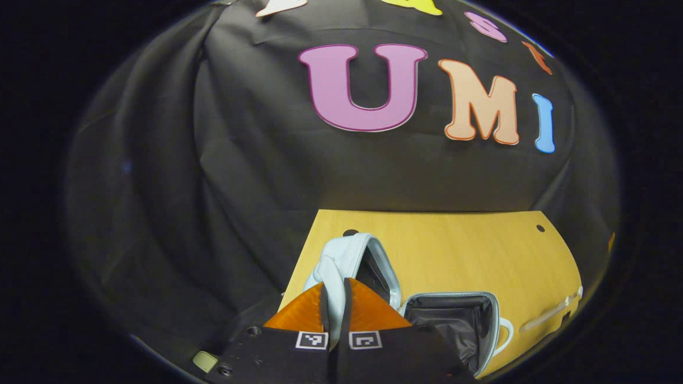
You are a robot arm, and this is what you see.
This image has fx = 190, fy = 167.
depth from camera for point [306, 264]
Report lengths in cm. About 47.7 centimeters.
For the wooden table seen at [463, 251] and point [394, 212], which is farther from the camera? Point [394, 212].
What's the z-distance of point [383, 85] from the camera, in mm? About 405 millimeters.
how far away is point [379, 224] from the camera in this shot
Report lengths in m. About 0.611 meters.
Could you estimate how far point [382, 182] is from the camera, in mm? About 591 millimeters.
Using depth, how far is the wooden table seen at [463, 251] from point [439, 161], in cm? About 32.4 centimeters.
